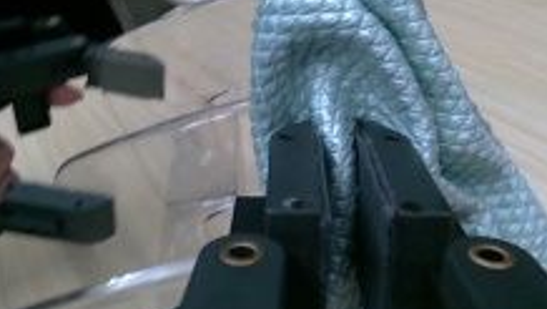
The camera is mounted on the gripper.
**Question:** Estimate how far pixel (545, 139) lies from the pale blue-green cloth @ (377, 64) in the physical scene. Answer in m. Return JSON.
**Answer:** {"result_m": 0.259}

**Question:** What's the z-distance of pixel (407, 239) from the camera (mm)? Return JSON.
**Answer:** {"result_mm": 73}

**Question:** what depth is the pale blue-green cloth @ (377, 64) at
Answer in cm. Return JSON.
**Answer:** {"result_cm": 9.2}

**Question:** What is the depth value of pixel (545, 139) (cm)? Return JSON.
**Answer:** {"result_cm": 31.1}

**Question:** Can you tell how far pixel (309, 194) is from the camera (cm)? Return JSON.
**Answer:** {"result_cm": 7.8}

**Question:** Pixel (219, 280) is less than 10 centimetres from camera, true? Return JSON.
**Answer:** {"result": true}

